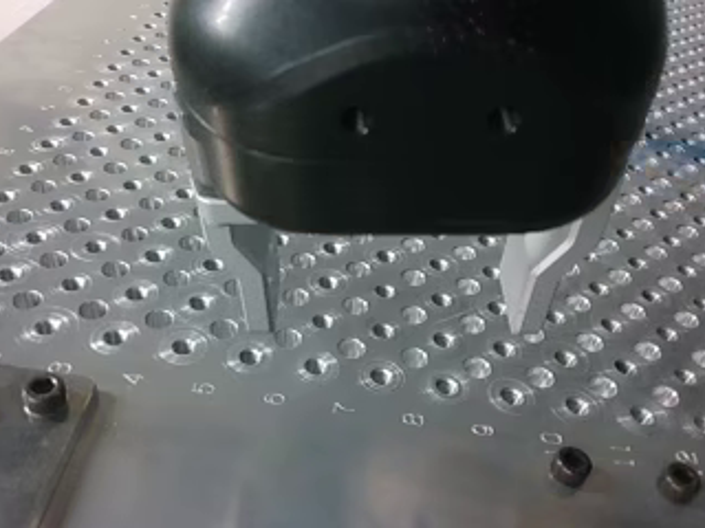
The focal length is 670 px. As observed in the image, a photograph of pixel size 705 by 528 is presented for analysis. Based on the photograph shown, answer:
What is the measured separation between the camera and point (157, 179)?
26.8 centimetres

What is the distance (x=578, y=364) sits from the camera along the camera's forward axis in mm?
218

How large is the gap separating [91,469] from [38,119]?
18.3 centimetres

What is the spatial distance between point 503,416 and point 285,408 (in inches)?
2.51

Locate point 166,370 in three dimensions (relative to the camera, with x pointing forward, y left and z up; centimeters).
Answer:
(19.1, 5.3, -3.1)

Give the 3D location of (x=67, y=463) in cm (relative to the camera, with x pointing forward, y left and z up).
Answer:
(16.2, 7.0, -4.9)

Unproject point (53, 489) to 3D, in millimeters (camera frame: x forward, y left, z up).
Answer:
(155, 70, -53)

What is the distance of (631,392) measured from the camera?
21.1cm

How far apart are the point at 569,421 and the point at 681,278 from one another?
101mm

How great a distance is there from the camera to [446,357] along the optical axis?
0.211 metres

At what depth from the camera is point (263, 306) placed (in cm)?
16.7

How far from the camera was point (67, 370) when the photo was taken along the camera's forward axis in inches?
7.31

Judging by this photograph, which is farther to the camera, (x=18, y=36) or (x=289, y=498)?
(x=18, y=36)

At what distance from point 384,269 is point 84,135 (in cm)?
14.4

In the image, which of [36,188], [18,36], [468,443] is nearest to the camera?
[468,443]

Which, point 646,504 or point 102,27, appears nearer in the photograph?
point 646,504

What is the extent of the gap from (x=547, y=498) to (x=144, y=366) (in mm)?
117

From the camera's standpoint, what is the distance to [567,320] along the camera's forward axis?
235 mm

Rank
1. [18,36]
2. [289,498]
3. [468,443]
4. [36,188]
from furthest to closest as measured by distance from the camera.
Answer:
[18,36], [36,188], [468,443], [289,498]

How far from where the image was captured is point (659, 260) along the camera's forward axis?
27.2 centimetres

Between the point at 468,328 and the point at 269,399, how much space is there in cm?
7.3

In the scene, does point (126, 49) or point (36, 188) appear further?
point (126, 49)

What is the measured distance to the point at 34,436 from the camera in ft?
0.537
